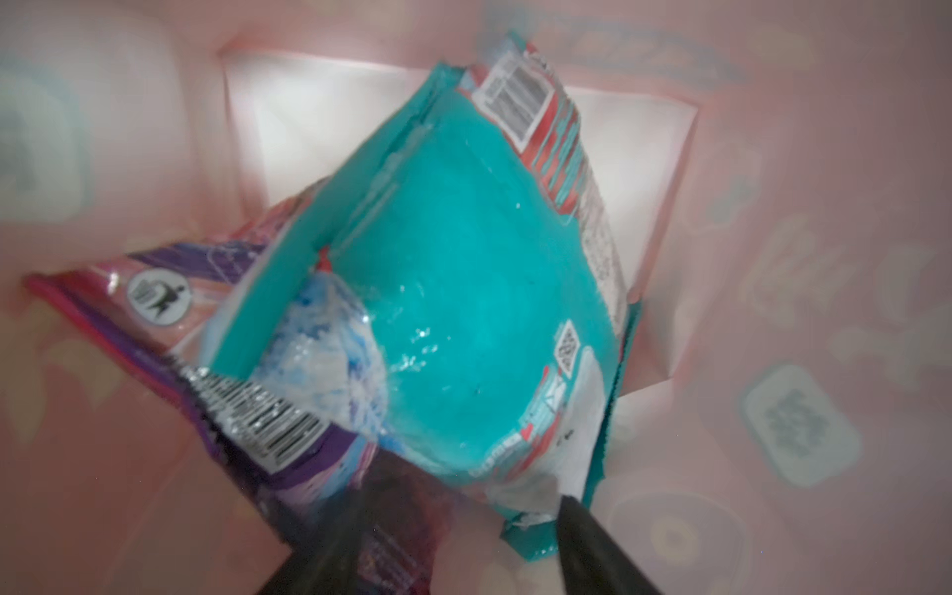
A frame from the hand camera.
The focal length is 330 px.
Euclidean distance, fingertips → the teal packet? (Unit: inches) No need to be exact.
around 3 inches
